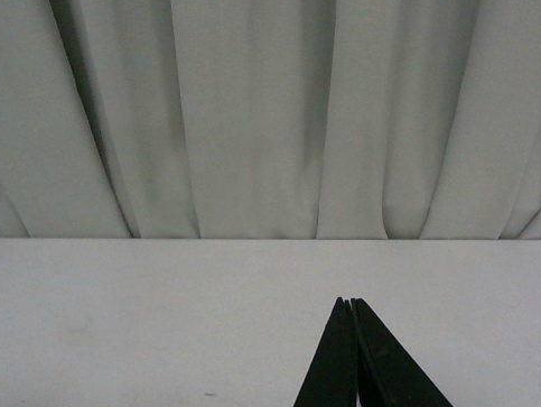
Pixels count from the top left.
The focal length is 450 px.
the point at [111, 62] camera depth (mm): 421
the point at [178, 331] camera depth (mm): 449
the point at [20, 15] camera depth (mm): 398
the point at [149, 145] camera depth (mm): 488
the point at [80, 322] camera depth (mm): 465
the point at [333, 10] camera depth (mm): 393
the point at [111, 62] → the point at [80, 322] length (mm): 261
